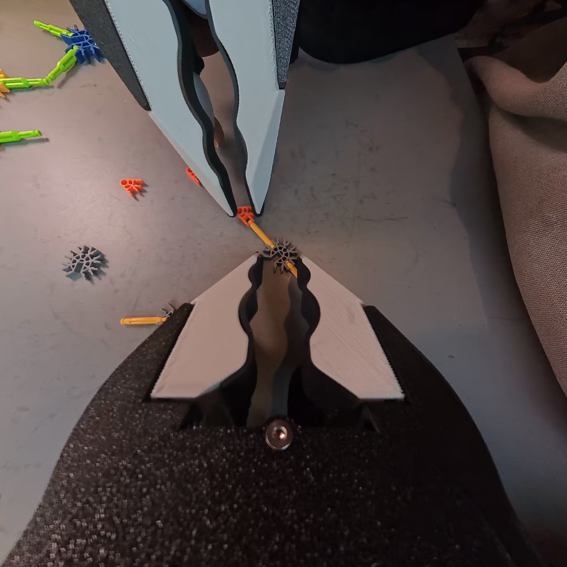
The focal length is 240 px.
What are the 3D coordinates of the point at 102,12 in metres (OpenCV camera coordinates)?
(-0.073, -0.108, 0.095)

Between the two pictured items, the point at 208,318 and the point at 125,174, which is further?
the point at 125,174

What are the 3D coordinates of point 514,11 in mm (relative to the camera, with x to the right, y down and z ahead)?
(210, -247, 216)

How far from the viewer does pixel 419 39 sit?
21.0 centimetres

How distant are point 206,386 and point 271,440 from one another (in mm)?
24

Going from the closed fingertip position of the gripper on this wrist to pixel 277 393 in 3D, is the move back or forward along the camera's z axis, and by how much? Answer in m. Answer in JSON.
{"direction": "back", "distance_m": 0.018}

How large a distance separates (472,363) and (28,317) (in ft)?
0.868

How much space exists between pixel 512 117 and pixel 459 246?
0.089m

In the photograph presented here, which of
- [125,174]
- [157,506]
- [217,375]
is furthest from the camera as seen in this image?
[125,174]

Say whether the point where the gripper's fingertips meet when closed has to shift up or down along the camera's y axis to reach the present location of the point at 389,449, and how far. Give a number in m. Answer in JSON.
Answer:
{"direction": "down", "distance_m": 0.049}

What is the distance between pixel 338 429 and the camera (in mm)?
56

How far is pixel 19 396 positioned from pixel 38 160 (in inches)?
6.16

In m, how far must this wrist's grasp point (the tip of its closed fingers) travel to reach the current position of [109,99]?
0.190

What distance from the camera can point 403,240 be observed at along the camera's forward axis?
6.42 inches

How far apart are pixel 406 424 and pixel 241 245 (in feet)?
0.428

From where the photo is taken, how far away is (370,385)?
0.067 meters

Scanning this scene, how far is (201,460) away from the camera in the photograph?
0.048 metres

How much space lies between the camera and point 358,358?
7.4 cm

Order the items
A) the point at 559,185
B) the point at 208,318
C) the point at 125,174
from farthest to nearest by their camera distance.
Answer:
the point at 125,174 → the point at 559,185 → the point at 208,318

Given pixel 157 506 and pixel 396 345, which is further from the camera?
pixel 396 345

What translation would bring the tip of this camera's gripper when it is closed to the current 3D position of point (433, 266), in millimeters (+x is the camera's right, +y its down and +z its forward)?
(100, 3, 6)

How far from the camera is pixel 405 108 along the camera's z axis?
0.195m

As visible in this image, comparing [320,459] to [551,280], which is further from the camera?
[551,280]

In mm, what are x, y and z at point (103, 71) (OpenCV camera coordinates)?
(-146, -172, 193)

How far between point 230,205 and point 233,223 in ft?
0.053

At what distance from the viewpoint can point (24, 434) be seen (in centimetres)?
12.4

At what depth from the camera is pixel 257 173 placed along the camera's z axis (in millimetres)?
133
